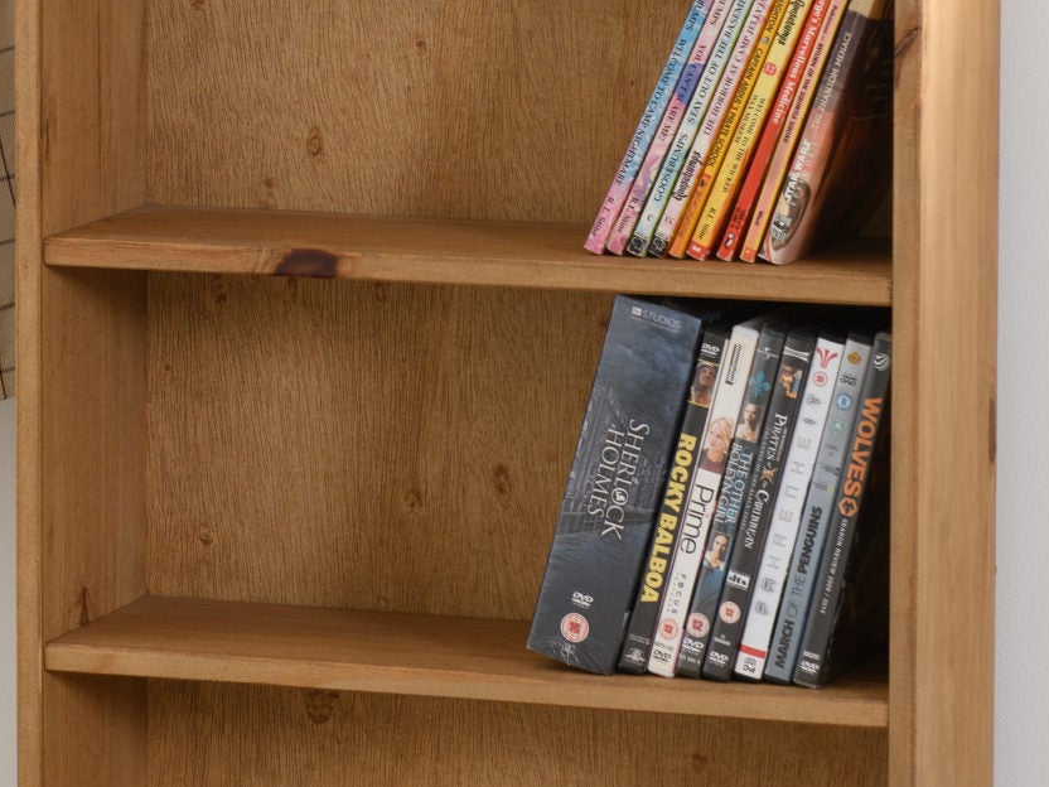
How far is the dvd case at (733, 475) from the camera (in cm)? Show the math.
Edge pixels: (774, 317), (688, 676)
Physical span: about 20.3 cm
Span in the image = sqrt((774 - 688)^2 + (676 - 317)^2) = 369 px
Focal length: about 6390 px
Distance = focal length * physical span / span in the image = 6390 * 20.3 / 369 = 351.5 cm
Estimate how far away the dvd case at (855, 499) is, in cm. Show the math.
Edge pixels: (889, 333), (805, 686)
Physical span: about 19.8 cm
Span in the image = sqrt((889 - 805)^2 + (686 - 333)^2) = 363 px
Distance = focal length * physical span / span in the image = 6390 * 19.8 / 363 = 348.5 cm
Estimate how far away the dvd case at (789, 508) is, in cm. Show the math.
Edge pixels: (832, 338), (746, 679)
Physical span: about 19.3 cm
Span in the image = sqrt((832 - 746)^2 + (679 - 338)^2) = 352 px
Distance = focal length * physical span / span in the image = 6390 * 19.3 / 352 = 350.4 cm
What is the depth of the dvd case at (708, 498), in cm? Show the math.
Edge pixels: (746, 321), (658, 676)
Physical span: about 20.1 cm
Span in the image = sqrt((746 - 658)^2 + (676 - 321)^2) = 366 px
Distance = focal length * physical span / span in the image = 6390 * 20.1 / 366 = 350.9 cm
